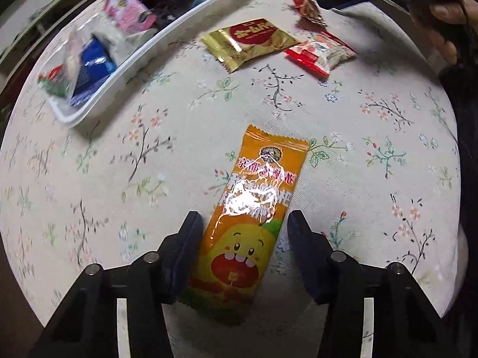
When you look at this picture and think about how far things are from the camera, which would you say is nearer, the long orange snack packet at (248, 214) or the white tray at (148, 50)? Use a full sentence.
In this photo, of the long orange snack packet at (248, 214) and the white tray at (148, 50), the one closer to the camera is the long orange snack packet.
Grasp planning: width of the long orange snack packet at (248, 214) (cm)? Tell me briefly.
The long orange snack packet at (248, 214) measures 4.1 centimetres across.
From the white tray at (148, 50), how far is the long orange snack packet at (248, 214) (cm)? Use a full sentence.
The actual distance between the white tray at (148, 50) and the long orange snack packet at (248, 214) is close to 16.5 centimetres.
